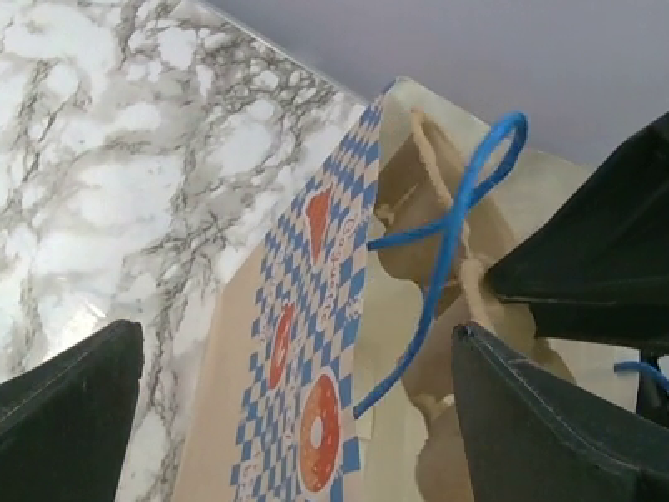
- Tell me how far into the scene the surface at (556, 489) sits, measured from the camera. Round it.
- About 3 in.
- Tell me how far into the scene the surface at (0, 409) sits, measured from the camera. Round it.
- About 4 in.
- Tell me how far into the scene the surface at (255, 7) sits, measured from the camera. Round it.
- About 29 in.
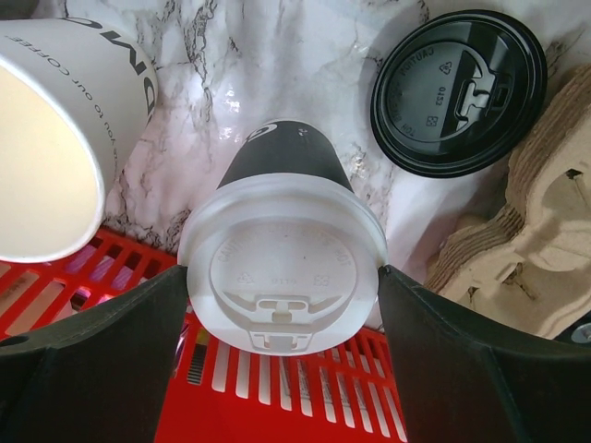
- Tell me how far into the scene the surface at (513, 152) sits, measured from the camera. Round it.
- About 8 in.
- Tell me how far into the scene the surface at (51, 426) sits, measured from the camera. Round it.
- About 3 in.
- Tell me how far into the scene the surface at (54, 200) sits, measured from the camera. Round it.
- About 6 in.
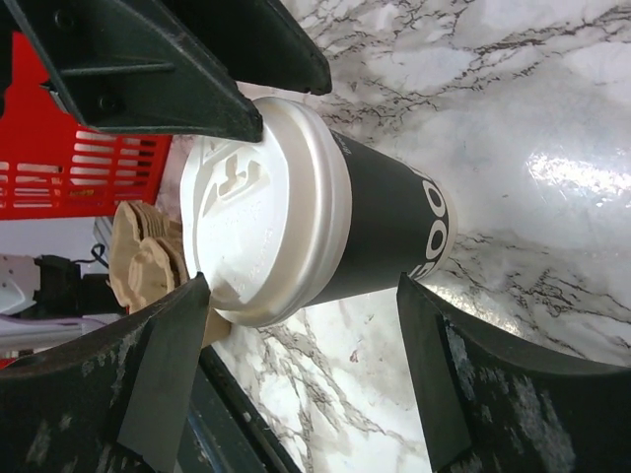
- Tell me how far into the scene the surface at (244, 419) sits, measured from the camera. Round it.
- About 14 in.
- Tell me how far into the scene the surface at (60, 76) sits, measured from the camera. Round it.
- About 6 in.
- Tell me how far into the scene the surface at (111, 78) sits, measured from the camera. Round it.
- About 6 in.
